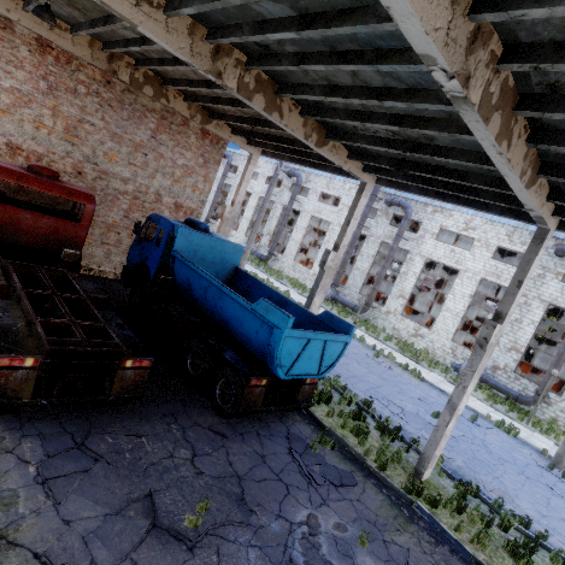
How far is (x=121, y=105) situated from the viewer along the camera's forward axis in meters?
14.9

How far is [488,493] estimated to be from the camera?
38.0 ft

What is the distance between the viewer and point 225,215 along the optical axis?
742 inches

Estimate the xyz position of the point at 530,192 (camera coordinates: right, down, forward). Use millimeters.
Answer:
(5093, -1856, 7793)

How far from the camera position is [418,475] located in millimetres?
10728

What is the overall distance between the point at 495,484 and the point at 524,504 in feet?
2.87

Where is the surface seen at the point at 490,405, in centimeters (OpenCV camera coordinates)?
(1188, 698, 2168)

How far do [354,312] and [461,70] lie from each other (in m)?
30.5

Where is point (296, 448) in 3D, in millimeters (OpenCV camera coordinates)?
(380, 4236, 9826)

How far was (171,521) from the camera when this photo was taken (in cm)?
624

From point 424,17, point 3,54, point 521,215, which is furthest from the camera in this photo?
point 3,54

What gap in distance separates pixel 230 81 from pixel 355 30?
172 inches

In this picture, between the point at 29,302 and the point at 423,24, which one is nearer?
the point at 423,24

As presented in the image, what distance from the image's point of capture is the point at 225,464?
324 inches

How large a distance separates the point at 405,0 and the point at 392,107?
4980mm

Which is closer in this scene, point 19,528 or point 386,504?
point 19,528

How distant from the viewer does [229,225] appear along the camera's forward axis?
63.1ft

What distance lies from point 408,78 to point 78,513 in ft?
29.8

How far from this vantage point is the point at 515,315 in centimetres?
2582

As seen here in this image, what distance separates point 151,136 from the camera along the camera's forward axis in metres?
16.0

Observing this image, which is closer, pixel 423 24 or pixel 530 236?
pixel 423 24

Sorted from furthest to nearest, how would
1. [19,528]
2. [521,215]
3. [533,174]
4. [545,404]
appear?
[545,404] → [521,215] → [533,174] → [19,528]

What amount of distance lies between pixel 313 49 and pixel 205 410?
28.2 feet
